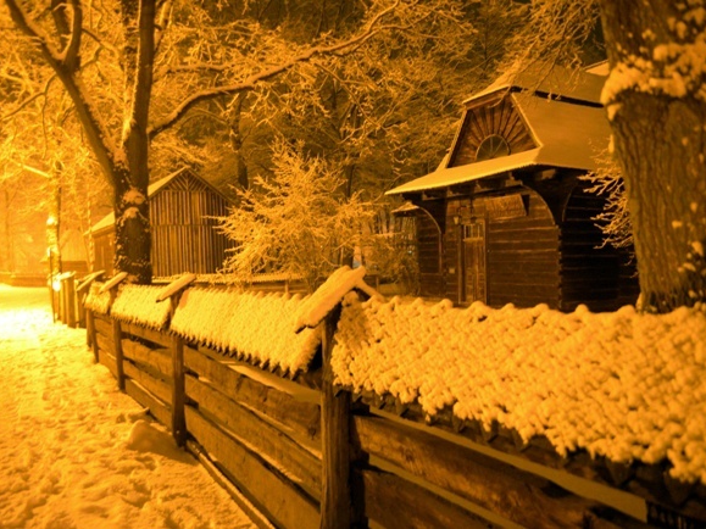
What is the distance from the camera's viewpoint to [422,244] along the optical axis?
20.0 meters

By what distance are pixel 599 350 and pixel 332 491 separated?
1880mm

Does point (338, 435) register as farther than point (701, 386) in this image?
Yes

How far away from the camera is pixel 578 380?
1.79 metres

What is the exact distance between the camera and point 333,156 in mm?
26048

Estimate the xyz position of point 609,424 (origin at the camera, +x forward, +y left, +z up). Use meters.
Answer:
(1.66, -0.78, -0.49)

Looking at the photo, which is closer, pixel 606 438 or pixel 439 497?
pixel 606 438

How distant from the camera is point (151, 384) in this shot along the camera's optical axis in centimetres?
677

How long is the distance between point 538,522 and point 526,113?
14198 mm

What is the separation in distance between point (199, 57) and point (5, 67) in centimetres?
413

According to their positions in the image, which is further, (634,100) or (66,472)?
(66,472)

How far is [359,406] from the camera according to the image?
10.3 feet

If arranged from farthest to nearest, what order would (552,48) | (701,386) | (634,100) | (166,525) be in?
1. (552,48)
2. (166,525)
3. (634,100)
4. (701,386)

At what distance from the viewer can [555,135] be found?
14299 millimetres

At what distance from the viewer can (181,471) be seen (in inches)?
200

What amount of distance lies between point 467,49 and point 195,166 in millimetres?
15704

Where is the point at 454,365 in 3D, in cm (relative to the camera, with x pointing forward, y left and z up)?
(226, -42, -42)

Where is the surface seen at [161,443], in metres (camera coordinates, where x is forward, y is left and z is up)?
(5.66, 1.99, -1.86)

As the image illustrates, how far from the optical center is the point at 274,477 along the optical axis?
3.85 metres

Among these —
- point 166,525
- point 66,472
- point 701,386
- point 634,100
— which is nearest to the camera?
point 701,386

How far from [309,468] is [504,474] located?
1.61 metres

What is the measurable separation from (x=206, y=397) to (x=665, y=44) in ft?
14.7

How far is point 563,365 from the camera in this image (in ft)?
6.12
